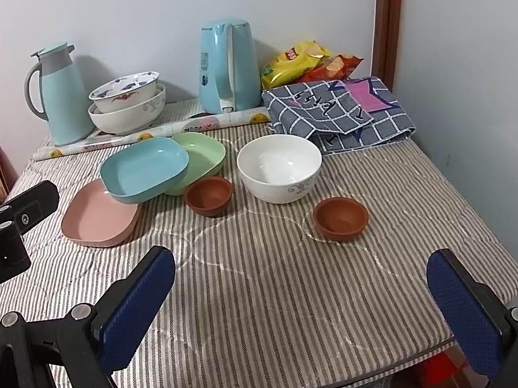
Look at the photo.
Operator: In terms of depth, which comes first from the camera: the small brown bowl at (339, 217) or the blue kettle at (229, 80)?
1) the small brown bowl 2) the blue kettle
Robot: 1)
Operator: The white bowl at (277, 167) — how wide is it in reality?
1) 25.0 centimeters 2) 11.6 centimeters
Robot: 2)
